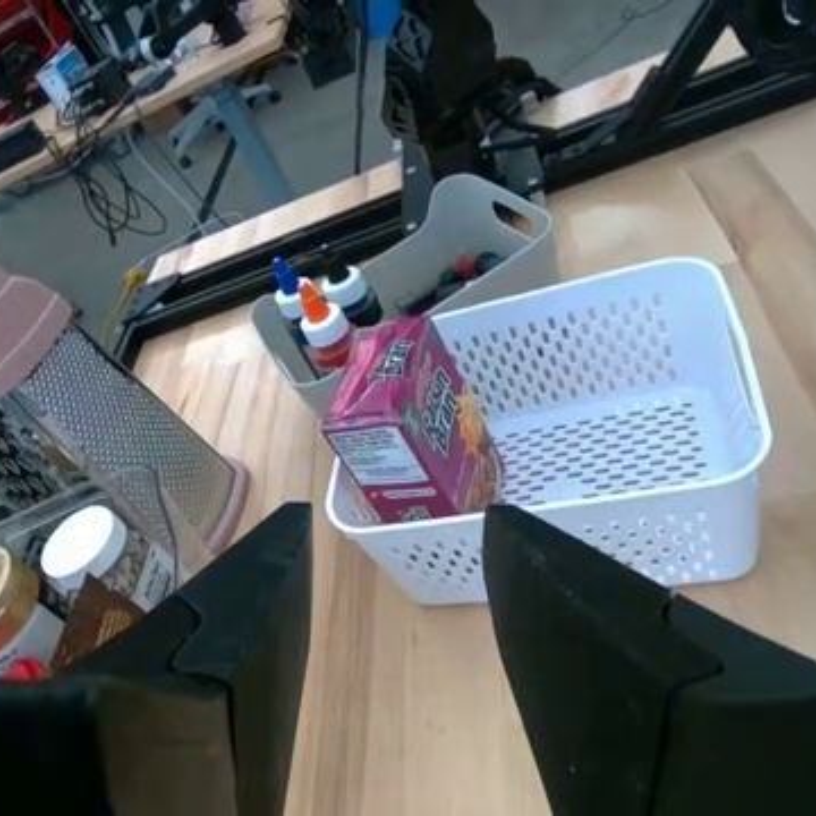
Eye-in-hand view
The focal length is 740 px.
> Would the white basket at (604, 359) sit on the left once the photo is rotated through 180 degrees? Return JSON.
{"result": "yes"}
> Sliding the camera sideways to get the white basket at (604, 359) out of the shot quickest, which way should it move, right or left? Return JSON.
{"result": "left"}
